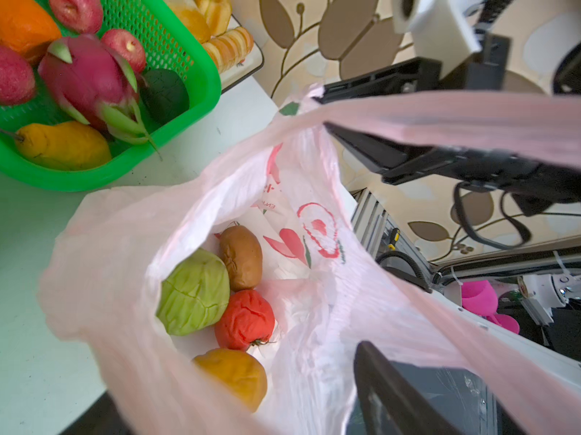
Question: The cabbage would end up on which side, left or right, if the picture were turned through 180°?
Answer: Right.

Question: If one sentence says the cabbage is not left of centre and another says the cabbage is not right of centre, which sentence is wrong, the first or the second?
Answer: The first.

